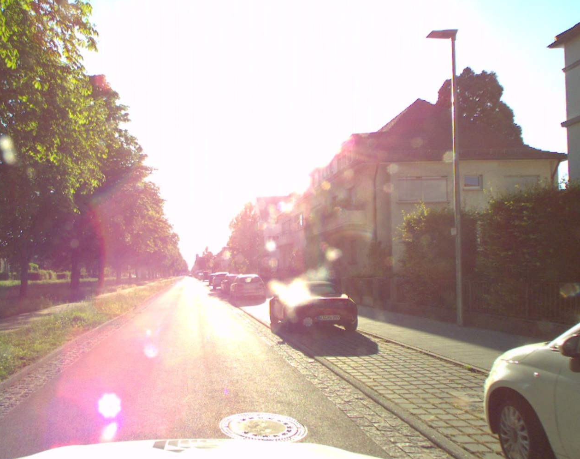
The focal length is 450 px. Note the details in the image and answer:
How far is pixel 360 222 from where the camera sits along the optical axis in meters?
26.6

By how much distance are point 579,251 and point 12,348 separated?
10968 mm

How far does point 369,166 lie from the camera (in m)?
26.2

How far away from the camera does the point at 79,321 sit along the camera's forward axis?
12.1 metres

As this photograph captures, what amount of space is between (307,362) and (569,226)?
5.84 meters

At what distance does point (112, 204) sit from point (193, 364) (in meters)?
22.7

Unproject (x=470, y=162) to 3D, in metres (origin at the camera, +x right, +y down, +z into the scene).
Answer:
(9.03, -3.33, 27.08)

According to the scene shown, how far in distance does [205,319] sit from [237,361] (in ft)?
24.4

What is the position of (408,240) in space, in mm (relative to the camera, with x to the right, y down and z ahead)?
(3368, 401, 14794)

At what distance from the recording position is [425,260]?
46.1ft

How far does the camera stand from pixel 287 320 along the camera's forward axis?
11504 mm

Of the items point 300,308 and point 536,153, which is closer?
point 300,308

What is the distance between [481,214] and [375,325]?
13.6 feet

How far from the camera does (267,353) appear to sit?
8.44 metres

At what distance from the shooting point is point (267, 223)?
190 feet

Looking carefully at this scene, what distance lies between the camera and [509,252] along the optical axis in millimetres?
10840

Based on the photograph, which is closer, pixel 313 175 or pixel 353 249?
pixel 353 249

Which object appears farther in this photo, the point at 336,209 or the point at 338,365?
the point at 336,209

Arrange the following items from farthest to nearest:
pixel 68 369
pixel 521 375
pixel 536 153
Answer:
pixel 536 153 > pixel 68 369 > pixel 521 375

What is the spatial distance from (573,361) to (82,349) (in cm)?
826

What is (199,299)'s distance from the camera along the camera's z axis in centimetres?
2502

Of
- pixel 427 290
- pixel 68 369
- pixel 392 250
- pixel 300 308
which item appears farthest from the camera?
pixel 392 250

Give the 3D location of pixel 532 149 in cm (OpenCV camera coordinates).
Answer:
(1229, -399, 2810)
